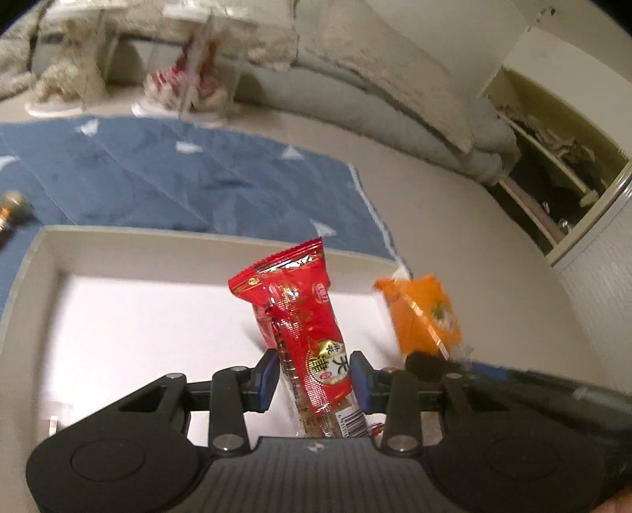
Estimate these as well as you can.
1. At what distance from the camera does the open cupboard at pixel (552, 165) appear?
(1) 145 centimetres
(2) 229 centimetres
(3) 364 centimetres
(4) 91 centimetres
4
2. Which is closest to the camera between the red snack packet at pixel (303, 328) and the orange packet at pixel (423, 315)?
(1) the red snack packet
(2) the orange packet
1
3. Let me know the depth of the surface at (435, 106).
(1) 80 centimetres
(2) 46 centimetres
1
4. distance camera the surface at (433, 218)
(1) 120 centimetres
(2) 60 centimetres
2
5. Quick one: depth of the surface at (78, 298)?
(1) 17 centimetres
(2) 33 centimetres
1
6. which is nearer, the surface at (459, 277) or the surface at (563, 296)
(1) the surface at (459, 277)
(2) the surface at (563, 296)
1
